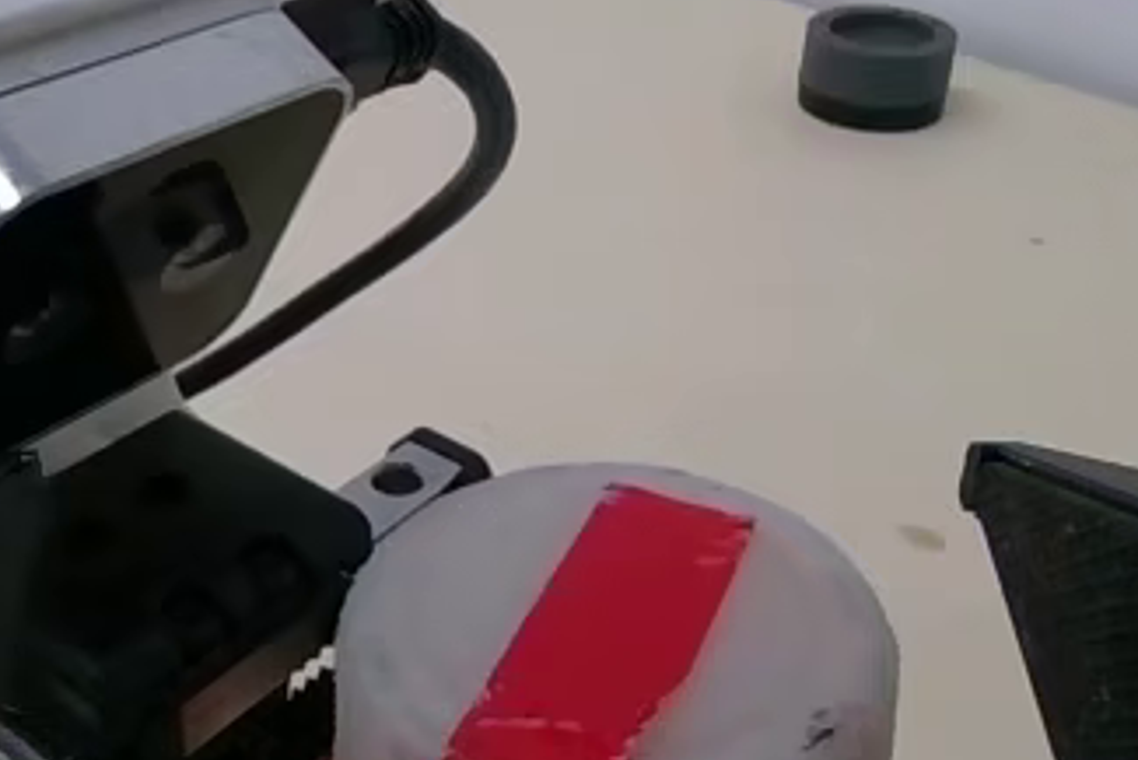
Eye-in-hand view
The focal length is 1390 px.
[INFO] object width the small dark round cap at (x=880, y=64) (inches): 2.3
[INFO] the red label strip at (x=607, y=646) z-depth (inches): 3.6
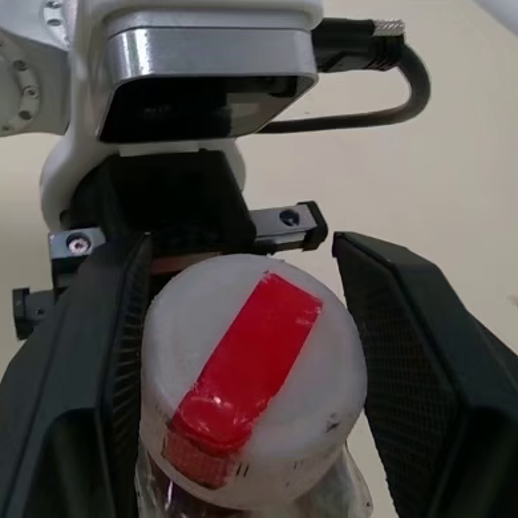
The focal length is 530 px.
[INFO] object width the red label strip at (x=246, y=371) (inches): 0.4
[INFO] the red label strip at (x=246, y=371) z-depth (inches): 3.0
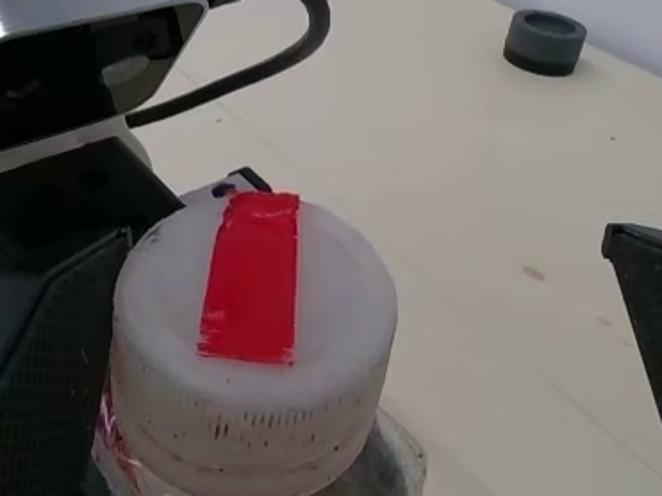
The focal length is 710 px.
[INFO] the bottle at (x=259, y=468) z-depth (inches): 3.6
